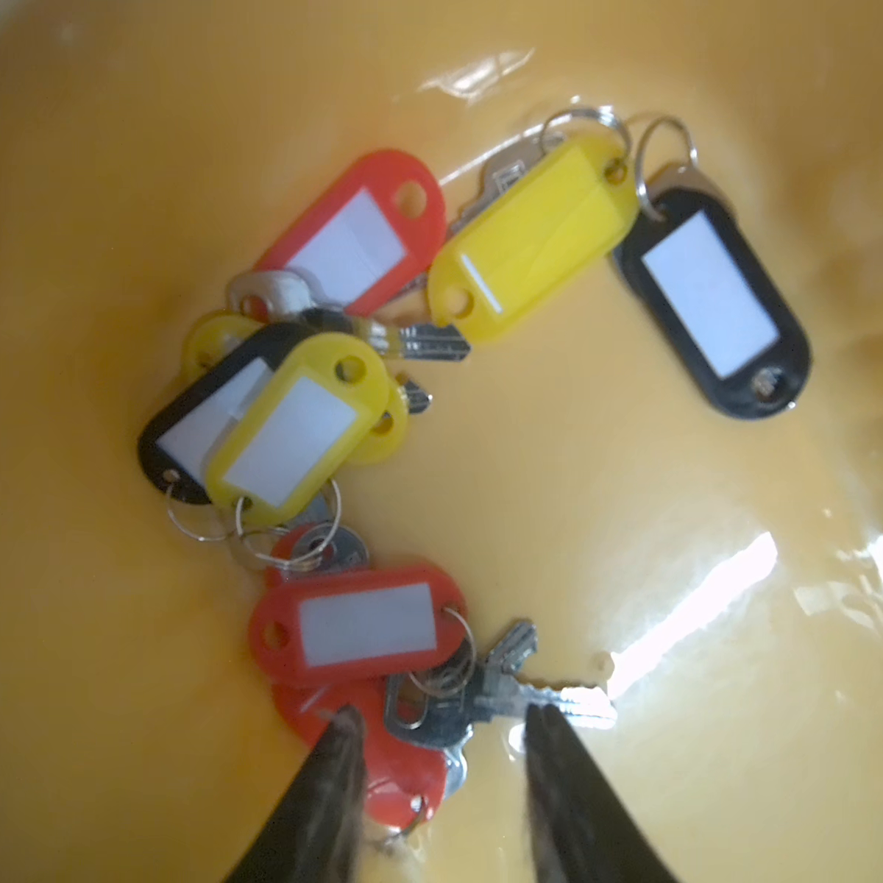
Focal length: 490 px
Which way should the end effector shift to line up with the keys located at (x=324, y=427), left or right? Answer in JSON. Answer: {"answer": "left"}
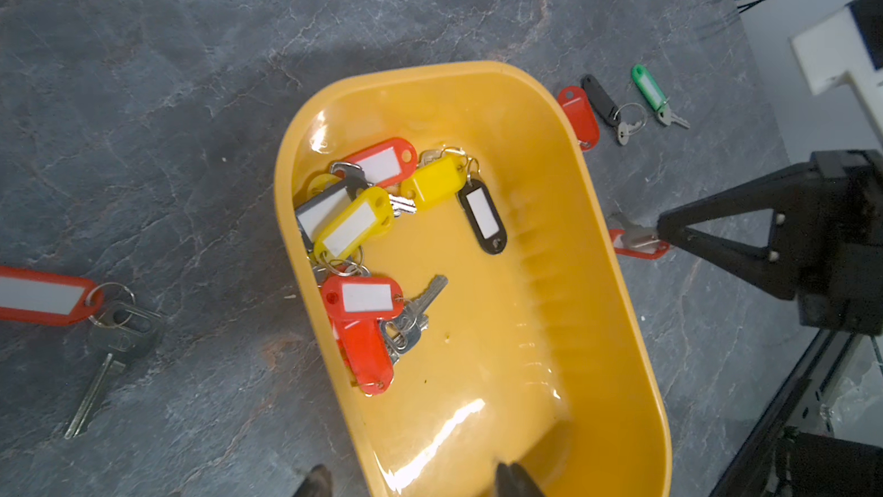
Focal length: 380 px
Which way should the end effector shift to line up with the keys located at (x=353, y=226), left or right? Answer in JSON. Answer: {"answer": "left"}
